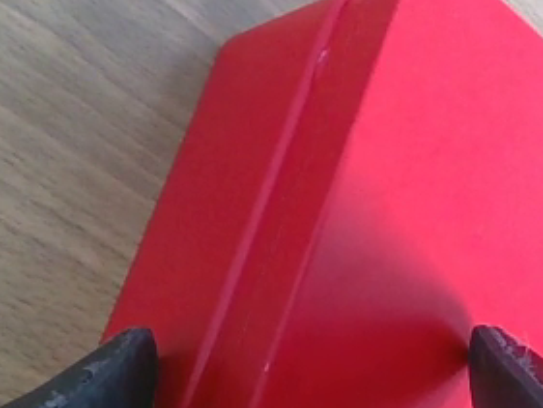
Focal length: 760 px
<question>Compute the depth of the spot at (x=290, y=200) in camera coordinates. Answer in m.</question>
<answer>Approximately 0.140 m.</answer>
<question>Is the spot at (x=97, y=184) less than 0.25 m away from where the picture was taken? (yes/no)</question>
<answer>Yes.</answer>
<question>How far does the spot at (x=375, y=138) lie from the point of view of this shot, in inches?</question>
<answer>Approximately 5.4 in.</answer>
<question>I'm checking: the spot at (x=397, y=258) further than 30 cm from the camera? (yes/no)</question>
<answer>No.</answer>
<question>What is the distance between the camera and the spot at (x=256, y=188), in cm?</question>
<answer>Approximately 14.9 cm.</answer>
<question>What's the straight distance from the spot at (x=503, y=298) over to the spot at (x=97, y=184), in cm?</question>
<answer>Approximately 10.0 cm.</answer>
